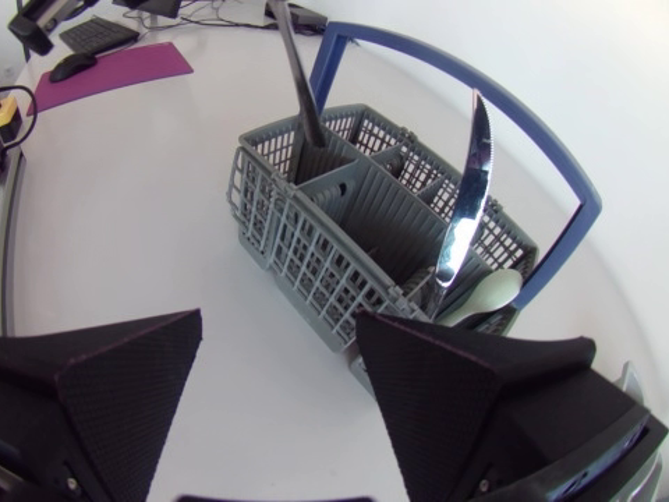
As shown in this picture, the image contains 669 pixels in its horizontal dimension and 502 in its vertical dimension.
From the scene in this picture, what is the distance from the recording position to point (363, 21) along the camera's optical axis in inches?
30.97

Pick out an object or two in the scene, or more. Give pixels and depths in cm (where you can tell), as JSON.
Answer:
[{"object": "pale green spoon", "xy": [484, 296], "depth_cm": 19.0}, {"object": "dark shaft", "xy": [301, 84]}, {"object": "knife", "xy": [462, 209], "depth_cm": 17.3}]

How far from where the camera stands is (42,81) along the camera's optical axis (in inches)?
15.55

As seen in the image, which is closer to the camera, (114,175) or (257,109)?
(114,175)

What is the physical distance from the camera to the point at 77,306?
0.686 ft

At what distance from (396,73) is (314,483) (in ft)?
2.878

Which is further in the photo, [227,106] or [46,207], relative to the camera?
[227,106]

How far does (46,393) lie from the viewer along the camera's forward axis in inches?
1.21

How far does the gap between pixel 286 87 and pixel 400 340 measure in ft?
1.857

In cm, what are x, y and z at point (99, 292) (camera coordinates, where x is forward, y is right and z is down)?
(22.5, -20.7, 4.0)

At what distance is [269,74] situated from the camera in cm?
55.6

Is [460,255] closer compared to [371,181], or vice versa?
[460,255]

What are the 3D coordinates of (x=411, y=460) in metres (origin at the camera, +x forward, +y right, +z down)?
(0.072, 0.024, 0.058)

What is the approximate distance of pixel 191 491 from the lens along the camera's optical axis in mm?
161

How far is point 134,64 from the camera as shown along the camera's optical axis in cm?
48.6

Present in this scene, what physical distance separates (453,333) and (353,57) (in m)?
0.863

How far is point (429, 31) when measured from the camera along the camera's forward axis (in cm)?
65.0

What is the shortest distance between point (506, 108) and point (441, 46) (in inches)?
27.25
